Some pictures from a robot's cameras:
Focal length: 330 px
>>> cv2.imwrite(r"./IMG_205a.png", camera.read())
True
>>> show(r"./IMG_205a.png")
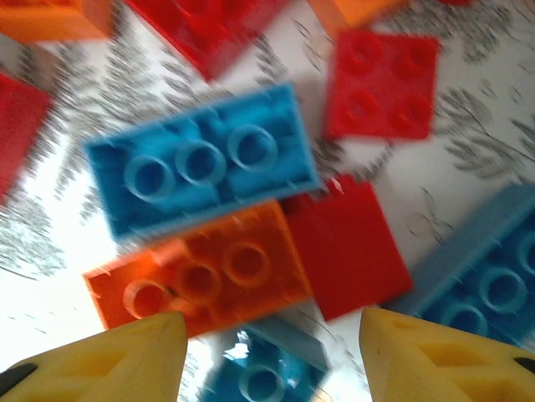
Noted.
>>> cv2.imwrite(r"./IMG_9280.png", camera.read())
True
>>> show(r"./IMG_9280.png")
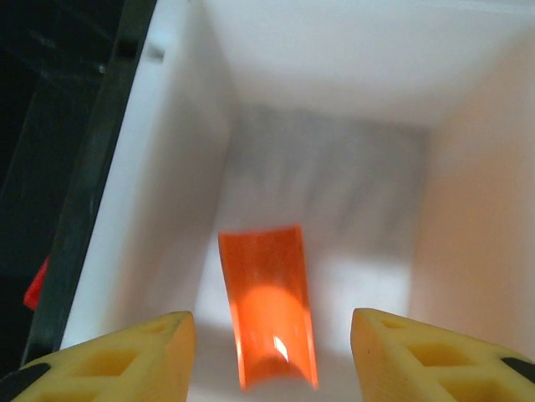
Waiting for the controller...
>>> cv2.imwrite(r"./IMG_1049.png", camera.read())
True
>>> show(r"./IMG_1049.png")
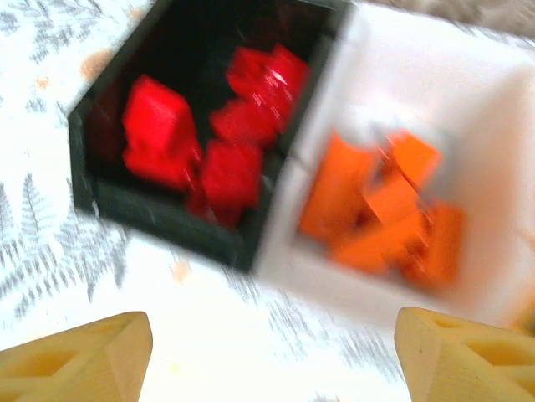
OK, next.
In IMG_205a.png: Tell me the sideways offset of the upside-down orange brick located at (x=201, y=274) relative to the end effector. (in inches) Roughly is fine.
1 to the left
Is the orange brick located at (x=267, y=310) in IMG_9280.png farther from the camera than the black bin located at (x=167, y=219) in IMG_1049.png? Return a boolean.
false
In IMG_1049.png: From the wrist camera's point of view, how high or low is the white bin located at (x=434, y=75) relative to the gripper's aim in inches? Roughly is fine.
2 up
